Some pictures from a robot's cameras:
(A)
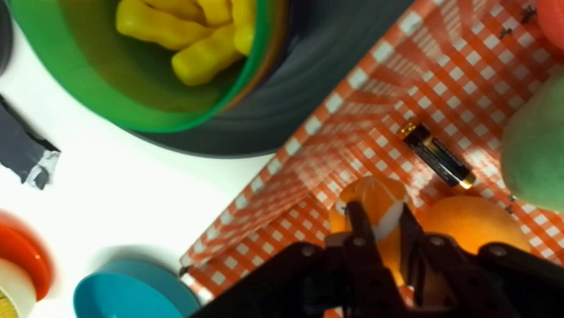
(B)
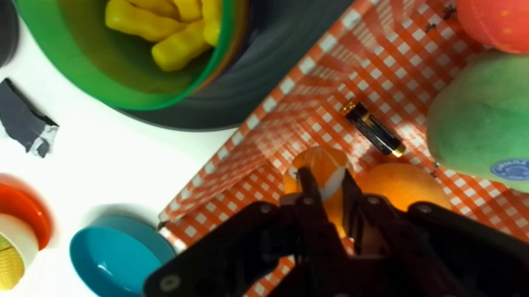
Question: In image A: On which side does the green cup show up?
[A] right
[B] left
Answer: B

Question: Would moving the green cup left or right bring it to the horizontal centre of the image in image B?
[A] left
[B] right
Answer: B

